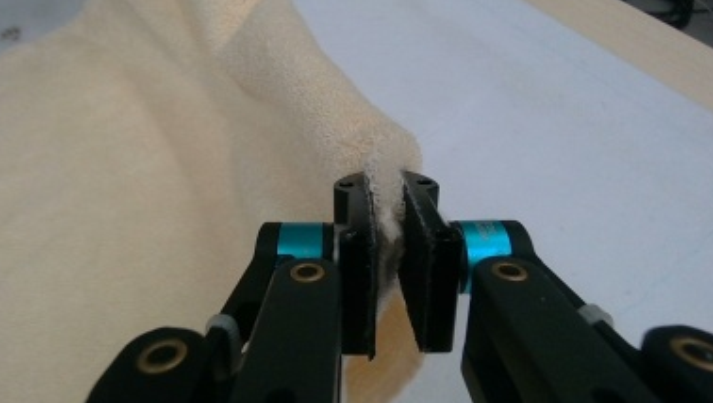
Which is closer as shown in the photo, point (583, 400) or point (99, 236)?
point (583, 400)

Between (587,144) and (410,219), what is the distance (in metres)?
0.18

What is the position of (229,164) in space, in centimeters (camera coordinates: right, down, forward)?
(-7.4, -2.1, 23.6)

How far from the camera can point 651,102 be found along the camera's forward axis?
244mm

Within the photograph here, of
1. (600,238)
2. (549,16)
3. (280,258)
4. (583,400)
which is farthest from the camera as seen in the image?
(549,16)

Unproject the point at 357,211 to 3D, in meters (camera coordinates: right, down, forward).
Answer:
(0.000, 0.002, 0.088)

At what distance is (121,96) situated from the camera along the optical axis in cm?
27.6

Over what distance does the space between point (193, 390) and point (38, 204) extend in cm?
25.1

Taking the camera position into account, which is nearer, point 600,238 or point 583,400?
point 583,400

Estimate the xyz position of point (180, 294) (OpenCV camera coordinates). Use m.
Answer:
(-0.088, 0.046, 0.201)

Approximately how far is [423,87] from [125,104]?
20.1 centimetres

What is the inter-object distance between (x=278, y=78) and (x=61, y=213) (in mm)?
167

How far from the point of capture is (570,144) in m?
0.23

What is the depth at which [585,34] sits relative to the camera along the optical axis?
0.28 meters

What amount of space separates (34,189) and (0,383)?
11.2 cm

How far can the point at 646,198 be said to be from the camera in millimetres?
213

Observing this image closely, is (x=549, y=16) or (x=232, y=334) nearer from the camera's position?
(x=232, y=334)

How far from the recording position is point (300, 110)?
14.4 cm

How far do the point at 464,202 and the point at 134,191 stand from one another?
0.616 feet

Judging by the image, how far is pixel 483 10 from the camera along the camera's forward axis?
0.974ft

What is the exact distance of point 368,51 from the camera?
0.28 metres

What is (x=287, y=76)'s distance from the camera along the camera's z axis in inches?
6.15

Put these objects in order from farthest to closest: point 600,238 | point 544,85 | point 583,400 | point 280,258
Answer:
1. point 544,85
2. point 600,238
3. point 280,258
4. point 583,400
